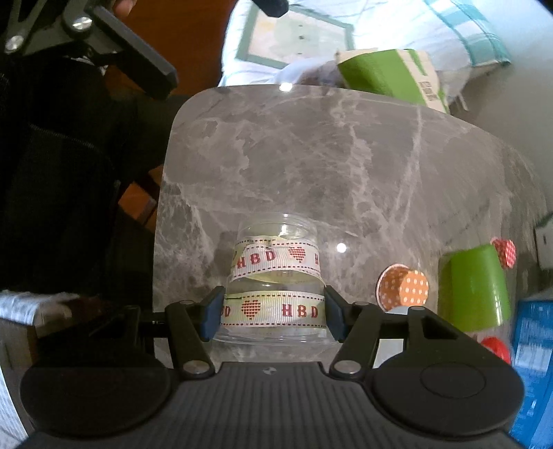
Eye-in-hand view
distance from camera to the spot at pixel (324, 299) = 12 centimeters.
the spot at pixel (429, 253) camera range = 23 centimeters.
the spot at pixel (353, 189) depth from viewpoint = 22 centimeters.
the spot at pixel (403, 183) z distance from camera = 24 centimeters.
